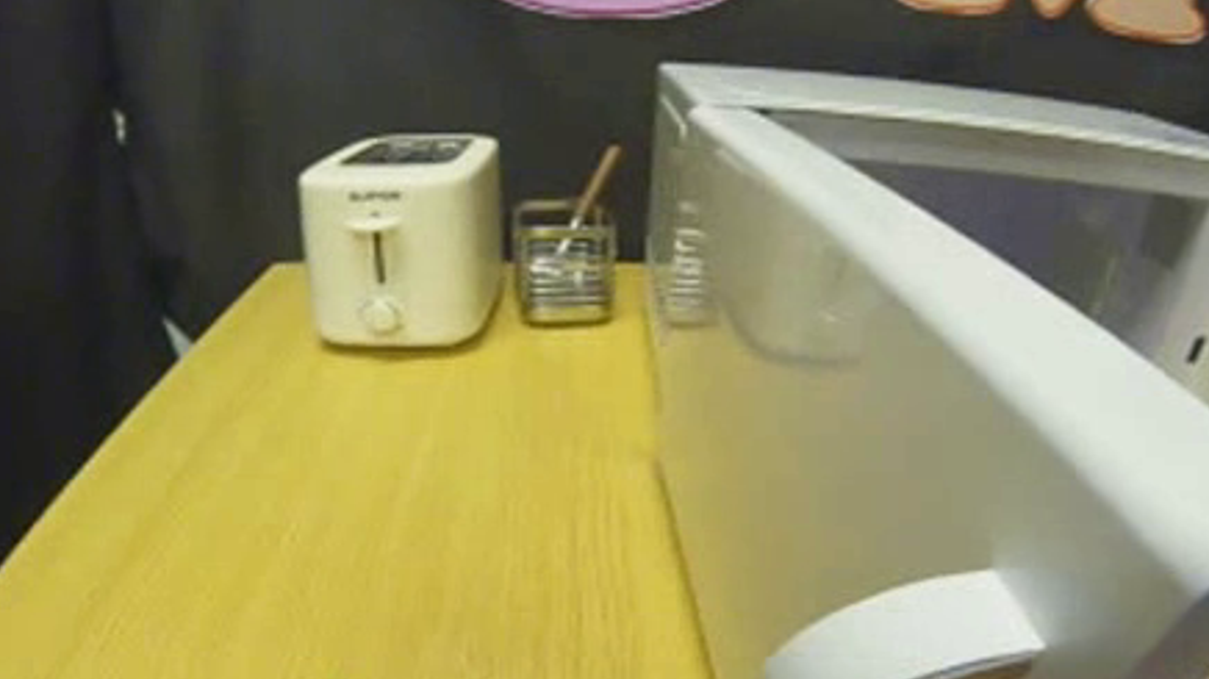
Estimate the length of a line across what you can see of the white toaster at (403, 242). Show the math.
Actual size ~ 13.4 cm
Opposite edges: (302, 246), (499, 240)
Apparent size = sqrt((499 - 302)**2 + (246 - 240)**2) = 197 px
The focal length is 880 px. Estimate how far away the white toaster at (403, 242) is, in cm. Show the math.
Depth = focal length * actual size / apparent size = 880 * 13.4 / 197 = 59.9 cm
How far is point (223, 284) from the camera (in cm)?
80.3
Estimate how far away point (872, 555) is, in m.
0.176
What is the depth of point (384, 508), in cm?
43.2
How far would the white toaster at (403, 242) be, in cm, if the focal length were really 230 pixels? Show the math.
Depth = focal length * actual size / apparent size = 230 * 13.4 / 197 = 15.6 cm
